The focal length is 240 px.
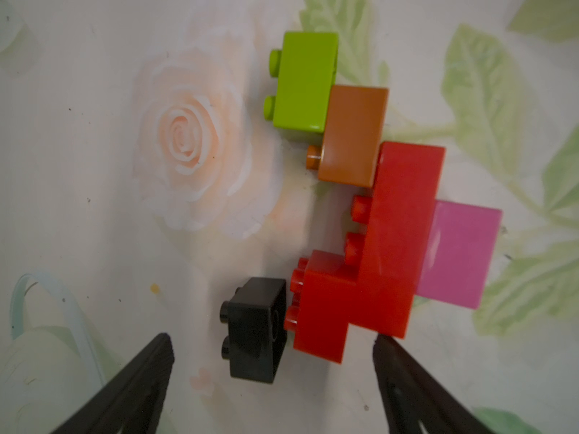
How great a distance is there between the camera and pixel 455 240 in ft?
0.293

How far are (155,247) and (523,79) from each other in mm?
197

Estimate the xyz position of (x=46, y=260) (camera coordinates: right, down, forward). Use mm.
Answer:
(-176, 29, 167)

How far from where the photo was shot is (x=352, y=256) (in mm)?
100

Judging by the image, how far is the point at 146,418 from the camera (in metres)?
0.077

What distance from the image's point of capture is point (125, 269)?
0.505 feet

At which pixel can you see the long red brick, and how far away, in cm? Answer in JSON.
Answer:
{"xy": [401, 232], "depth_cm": 9.1}

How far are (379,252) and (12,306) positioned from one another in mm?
271

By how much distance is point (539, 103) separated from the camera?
104mm

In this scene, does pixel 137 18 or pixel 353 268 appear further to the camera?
pixel 137 18

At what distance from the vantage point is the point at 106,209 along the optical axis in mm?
151

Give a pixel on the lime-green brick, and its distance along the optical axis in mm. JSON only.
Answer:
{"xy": [305, 80], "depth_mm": 92}

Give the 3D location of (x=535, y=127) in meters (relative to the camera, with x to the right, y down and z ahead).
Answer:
(0.100, -0.035, 0.105)

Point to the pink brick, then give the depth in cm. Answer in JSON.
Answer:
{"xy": [462, 255], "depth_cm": 8.9}

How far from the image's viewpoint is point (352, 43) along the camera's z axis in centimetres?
11.4

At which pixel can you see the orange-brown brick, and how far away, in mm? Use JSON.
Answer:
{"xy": [352, 134], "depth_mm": 91}

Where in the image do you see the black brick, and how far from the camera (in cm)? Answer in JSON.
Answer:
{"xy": [258, 330], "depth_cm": 10.7}

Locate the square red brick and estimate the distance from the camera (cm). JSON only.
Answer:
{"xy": [323, 319], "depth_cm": 10.2}

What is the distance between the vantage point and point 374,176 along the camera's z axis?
92 mm

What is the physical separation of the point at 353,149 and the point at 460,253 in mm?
51

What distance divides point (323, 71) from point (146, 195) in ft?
0.396

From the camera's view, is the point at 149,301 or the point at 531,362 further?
the point at 149,301
